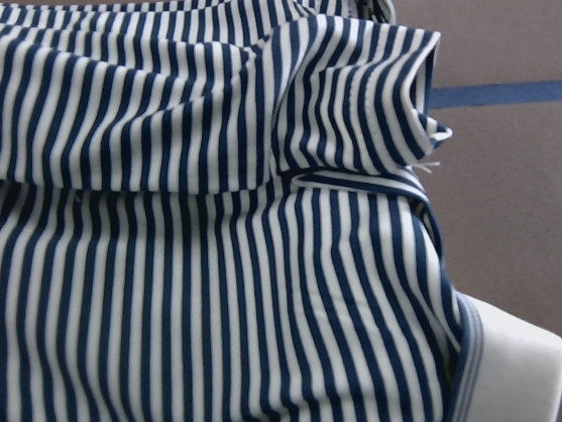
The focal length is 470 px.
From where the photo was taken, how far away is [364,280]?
0.485 ft

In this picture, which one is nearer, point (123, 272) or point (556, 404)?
point (556, 404)

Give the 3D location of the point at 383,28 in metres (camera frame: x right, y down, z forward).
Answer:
(0.037, -0.065, 0.163)

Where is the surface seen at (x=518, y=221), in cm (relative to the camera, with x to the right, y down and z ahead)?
(9.3, 0.4, 18.0)

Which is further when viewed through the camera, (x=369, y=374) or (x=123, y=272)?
(x=123, y=272)

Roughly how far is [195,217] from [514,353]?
0.109m

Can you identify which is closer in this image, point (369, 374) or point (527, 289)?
point (369, 374)

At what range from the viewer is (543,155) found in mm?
189

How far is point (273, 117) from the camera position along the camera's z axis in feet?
0.527

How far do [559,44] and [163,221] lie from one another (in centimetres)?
19.0

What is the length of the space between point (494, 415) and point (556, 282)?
0.064 m

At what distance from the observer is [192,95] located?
0.167m

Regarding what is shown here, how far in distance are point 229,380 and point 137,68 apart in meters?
0.118

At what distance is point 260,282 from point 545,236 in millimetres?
112

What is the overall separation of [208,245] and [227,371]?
0.135ft

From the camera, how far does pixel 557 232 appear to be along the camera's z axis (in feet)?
0.585

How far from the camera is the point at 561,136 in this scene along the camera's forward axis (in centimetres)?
19.2

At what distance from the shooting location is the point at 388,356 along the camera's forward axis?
140 millimetres

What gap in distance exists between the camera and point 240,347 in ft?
0.498

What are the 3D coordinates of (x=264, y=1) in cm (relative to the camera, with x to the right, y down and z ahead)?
(-0.7, -8.5, 18.7)

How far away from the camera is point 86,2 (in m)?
0.209
